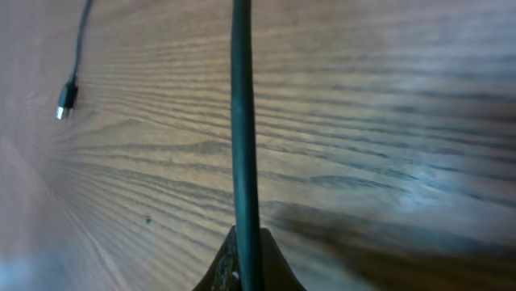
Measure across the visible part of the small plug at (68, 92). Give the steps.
Actual size ~ 5.2 cm
Endpoints: (60, 119), (74, 77)
Size in the image = sqrt((74 - 60)**2 + (119 - 77)**2) = 44 px
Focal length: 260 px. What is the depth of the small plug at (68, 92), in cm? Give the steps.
Distance from the camera = focal length * actual size / size in the image = 260 * 5.2 / 44 = 30.7 cm
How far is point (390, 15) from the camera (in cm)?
8.7
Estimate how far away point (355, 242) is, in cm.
9.2
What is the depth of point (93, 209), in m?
0.250
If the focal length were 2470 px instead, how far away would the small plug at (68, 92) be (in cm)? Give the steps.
Distance from the camera = focal length * actual size / size in the image = 2470 * 5.2 / 44 = 291.9 cm
